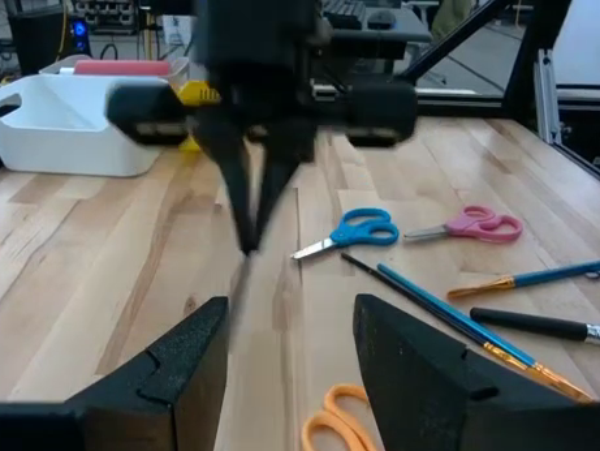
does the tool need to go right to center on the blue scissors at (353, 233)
Yep.

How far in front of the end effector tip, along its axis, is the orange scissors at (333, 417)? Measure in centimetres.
It's 9.0 cm.

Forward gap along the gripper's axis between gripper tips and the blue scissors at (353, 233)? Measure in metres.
0.271 m or so.

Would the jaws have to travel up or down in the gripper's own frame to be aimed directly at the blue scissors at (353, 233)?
To aim directly at the blue scissors at (353, 233), the end effector must shift, in its own frame, down.

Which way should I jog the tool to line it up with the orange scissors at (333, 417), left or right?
The answer is right.

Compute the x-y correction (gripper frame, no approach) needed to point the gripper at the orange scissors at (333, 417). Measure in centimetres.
It's 3.4 cm right and 11.8 cm down in the gripper's frame.

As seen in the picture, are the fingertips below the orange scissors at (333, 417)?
Nope.

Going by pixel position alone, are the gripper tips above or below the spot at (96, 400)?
In the image, the gripper tips are above the spot at (96, 400).

